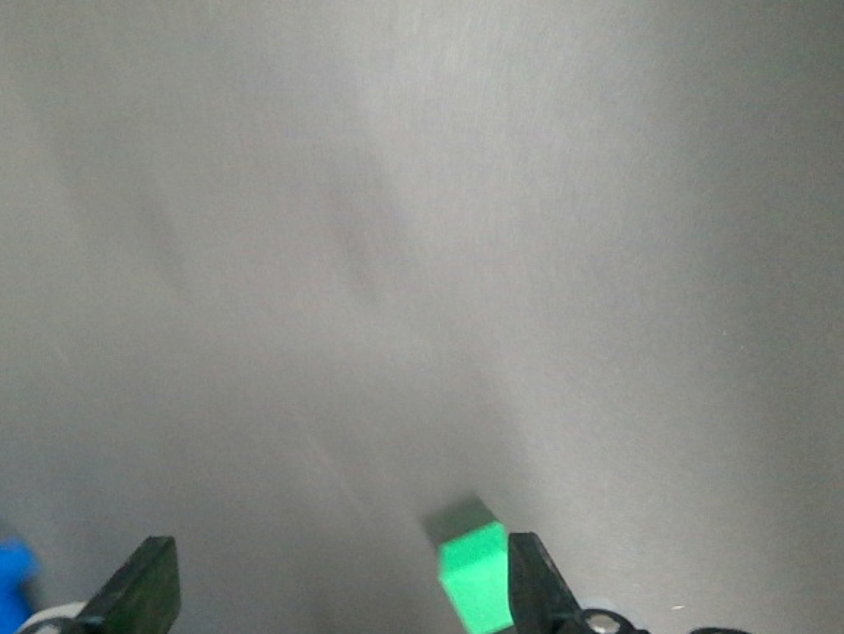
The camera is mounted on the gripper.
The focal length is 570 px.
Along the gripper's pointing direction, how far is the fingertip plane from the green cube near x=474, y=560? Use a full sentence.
Projected onto the approach axis, the distance from the fingertips to the green cube near x=474, y=560 comes to 4.2 inches.
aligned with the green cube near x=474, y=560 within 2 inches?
No.
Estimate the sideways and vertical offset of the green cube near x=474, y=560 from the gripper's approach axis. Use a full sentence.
It's 2.2 inches to the right and 1.8 inches down in the gripper's frame.
